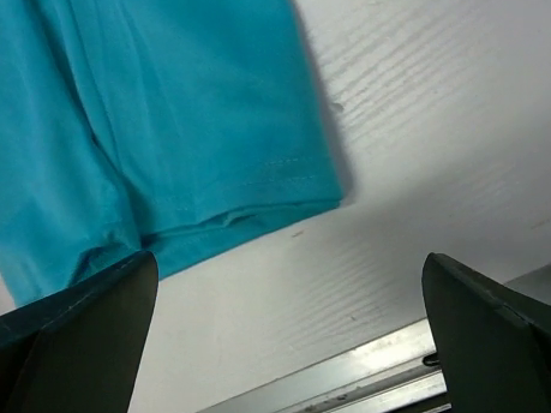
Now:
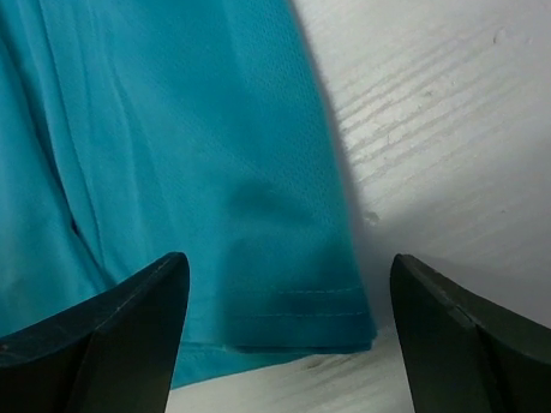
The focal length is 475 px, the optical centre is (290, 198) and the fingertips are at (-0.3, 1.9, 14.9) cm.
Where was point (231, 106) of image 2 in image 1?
[221, 23]
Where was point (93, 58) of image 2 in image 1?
out of view
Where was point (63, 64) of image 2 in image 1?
[77, 2]
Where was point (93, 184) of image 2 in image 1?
[108, 101]
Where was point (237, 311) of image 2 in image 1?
[232, 184]
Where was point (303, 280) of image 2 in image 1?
[282, 152]
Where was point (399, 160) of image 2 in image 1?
[356, 58]
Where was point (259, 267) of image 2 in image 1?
[248, 147]
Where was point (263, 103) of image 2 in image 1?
[247, 20]
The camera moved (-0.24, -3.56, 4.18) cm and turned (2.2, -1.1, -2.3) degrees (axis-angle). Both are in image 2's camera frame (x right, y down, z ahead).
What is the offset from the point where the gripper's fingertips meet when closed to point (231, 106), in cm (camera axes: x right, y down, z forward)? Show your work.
Match in image 1: (221, 23)
Lens distortion: small
Without the rotation = (221, 23) rotated by (-2.2, 1.1, 2.3) degrees = (238, 41)
Shift in y = 41 - 106 = -65 px
Pixels from centre = 41 - 198 = -157 px
Depth = (focal length × move down - pixels from centre × move ahead) / shift = (475 × (-3.56) - (-157) × 4.18) / (-65) = (-1691 - (-656.26)) / (-65) = -1034.74 / (-65) = 15.9 cm
Right of the camera = (x - centre x) × depth / focal length = (231 - 290) × 15.9 / 475 = -2.0 cm
Down from the camera = (y - centre y) × depth / focal length = (106 - 198) × 15.9 / 475 = -3.1 cm
Offset = (right, down, depth) - fingertips = (-2.0, -3.1, 15.9) - (-0.3, 1.9, 14.9) = (-1.7, -5.0, 1.0) cm
Would the fingertips close on that exact spot? no
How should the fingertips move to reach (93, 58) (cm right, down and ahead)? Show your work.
Match in image 1: out of view, so can't triangulate
Depth ≈ 18.3 cm
Right of the camera ≈ -7.7 cm
Down from the camera ≈ -5.5 cm
Offset = (right, down, depth) - fingertips = (-7.7, -5.5, 18.3) - (-0.3, 1.9, 14.9) = (-7.4, -7.4, 3.4) cm
Would the fingertips close on that exact spot? no
